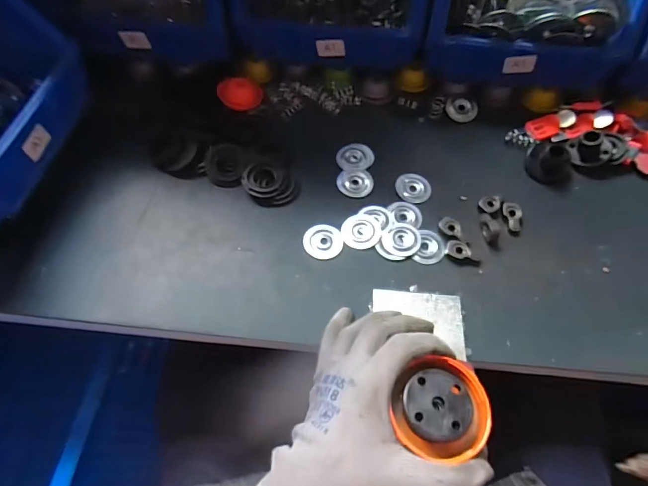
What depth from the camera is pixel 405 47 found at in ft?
1.347

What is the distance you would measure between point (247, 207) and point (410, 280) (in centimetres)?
16.7

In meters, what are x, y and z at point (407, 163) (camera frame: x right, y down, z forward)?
(0.088, -0.083, 0.411)

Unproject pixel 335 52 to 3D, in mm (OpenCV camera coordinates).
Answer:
(13, -206, 425)

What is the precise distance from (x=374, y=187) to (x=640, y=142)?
0.941 feet

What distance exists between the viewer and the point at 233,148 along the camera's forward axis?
1.322 ft

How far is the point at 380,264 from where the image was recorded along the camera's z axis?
13.91 inches

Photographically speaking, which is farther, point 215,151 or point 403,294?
point 215,151

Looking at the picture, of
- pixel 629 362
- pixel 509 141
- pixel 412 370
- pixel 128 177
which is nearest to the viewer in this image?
pixel 412 370

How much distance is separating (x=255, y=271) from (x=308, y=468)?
16.8 cm

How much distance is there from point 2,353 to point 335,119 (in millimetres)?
919

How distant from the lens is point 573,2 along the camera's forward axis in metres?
0.380

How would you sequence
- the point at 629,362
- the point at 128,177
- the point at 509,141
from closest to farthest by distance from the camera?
the point at 629,362, the point at 128,177, the point at 509,141

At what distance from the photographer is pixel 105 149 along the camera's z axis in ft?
1.277

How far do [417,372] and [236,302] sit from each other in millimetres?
160

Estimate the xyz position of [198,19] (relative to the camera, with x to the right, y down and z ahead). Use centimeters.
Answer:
(-12.7, -22.6, 39.7)

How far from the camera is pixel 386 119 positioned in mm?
436

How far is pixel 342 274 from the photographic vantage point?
1.150 feet

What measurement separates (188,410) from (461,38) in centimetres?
47.9

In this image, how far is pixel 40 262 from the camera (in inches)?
13.31

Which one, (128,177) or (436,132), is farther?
(436,132)

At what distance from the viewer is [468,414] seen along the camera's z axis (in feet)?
0.791

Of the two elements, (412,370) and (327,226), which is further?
(327,226)
